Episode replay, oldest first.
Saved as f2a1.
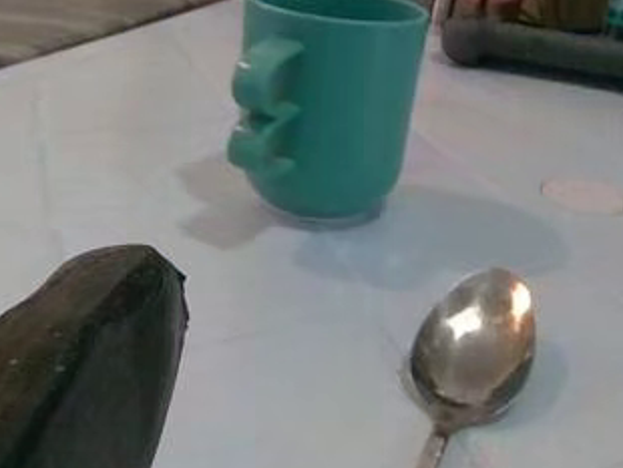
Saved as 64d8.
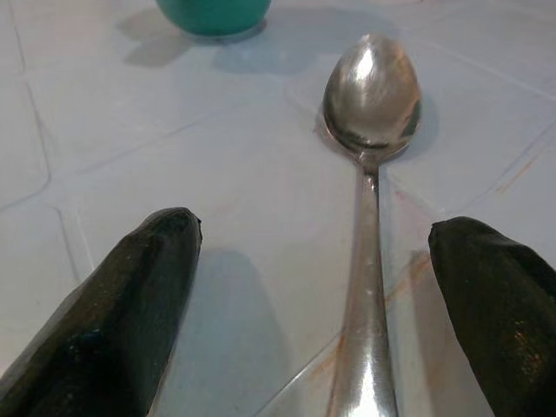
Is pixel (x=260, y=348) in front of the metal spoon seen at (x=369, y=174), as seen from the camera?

Yes

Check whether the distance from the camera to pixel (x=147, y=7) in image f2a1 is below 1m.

Yes

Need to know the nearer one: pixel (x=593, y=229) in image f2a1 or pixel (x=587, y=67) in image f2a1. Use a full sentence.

Between pixel (x=593, y=229) in image f2a1 and pixel (x=587, y=67) in image f2a1, the one more in the foreground is pixel (x=593, y=229) in image f2a1.

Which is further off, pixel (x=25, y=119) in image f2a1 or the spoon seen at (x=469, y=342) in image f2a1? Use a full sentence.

Of pixel (x=25, y=119) in image f2a1 and the spoon seen at (x=469, y=342) in image f2a1, the one with the larger depth is pixel (x=25, y=119) in image f2a1.

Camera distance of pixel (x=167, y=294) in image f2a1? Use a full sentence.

Along the camera's viewing axis, pixel (x=167, y=294) in image f2a1 is 0.097m out.

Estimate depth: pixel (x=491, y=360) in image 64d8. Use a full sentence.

Along the camera's viewing axis, pixel (x=491, y=360) in image 64d8 is 0.069m out.

